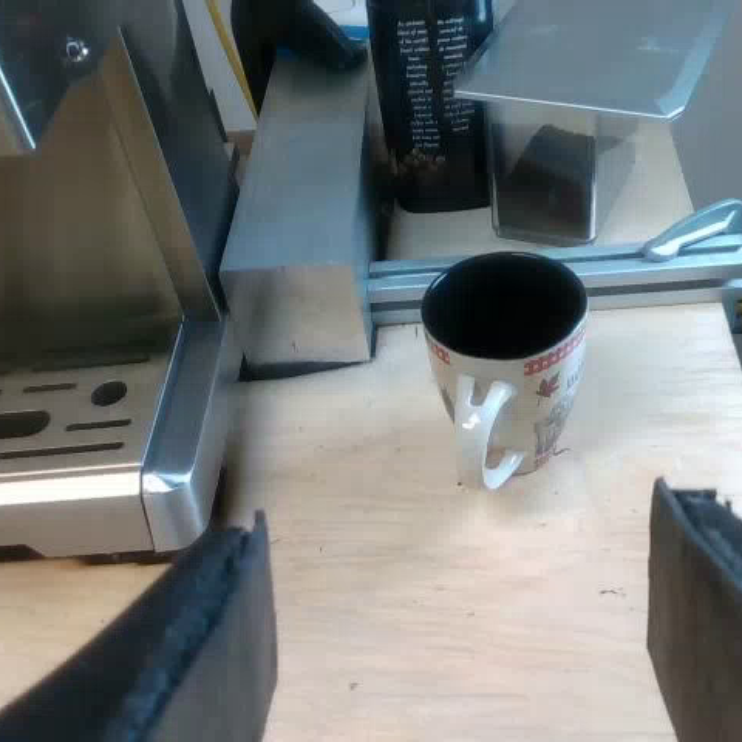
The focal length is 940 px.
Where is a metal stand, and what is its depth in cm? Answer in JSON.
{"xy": [572, 108], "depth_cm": 54.9}
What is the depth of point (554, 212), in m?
0.642
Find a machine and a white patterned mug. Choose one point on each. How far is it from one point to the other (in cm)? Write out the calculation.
Machine: at (54, 232), depth: about 51.8 cm
White patterned mug: at (506, 364), depth: about 43.6 cm
Gap across the image: about 25.1 cm
Depth gap = 51.8 - 43.6 = 8.2 cm
Distance = sqrt(gap across the image^2 + depth gap^2) = sqrt(25.1^2 + 8.2^2) = 26.4 cm
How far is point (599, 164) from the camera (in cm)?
61.5
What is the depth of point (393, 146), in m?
0.670
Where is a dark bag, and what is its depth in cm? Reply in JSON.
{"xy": [428, 101], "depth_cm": 63.5}
